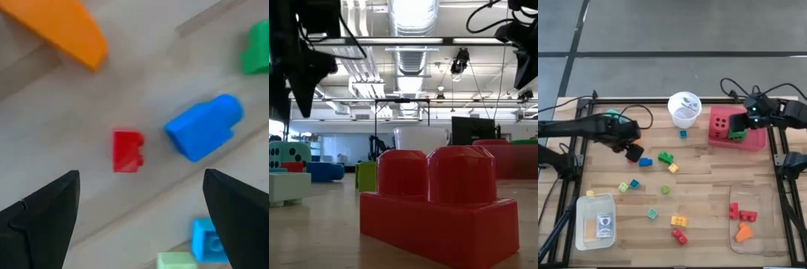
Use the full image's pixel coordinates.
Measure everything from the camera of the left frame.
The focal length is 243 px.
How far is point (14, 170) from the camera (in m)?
0.21
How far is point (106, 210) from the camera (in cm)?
22.4
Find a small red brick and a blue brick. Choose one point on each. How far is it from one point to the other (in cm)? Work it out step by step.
Small red brick: at (126, 152), depth ≈ 18.7 cm
Blue brick: at (203, 128), depth ≈ 18.6 cm
Difference across the image ≈ 6.2 cm
Depth difference = 18.7 − 18.6 = 0.1 cm
Straight-line distance = √(difference across the image² + depth difference²) = √(6.2² + 0.1²) = 6.2 cm
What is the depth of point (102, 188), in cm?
22.1
